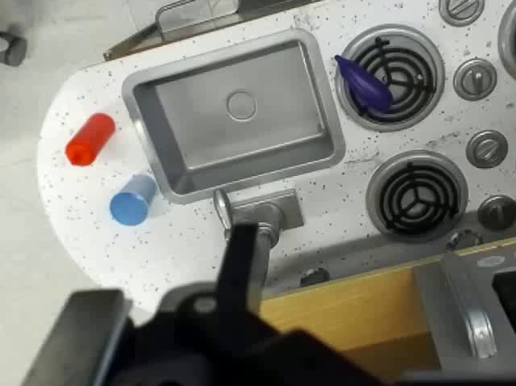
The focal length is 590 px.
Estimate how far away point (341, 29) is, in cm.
71.6
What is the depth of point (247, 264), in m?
0.13
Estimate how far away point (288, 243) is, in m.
0.80
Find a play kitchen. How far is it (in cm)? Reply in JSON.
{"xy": [367, 104], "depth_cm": 74.1}
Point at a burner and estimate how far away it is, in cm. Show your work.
Position in the image: (392, 52)
Endpoints: (382, 27), (399, 129)
Span in the image = √((399 − 382)² + (129 − 27)²) = 103 px
True span ≈ 13.0 cm
Depth = focal length × true span / span in the image = 590 × 13.0 / 103 = 74.5 cm
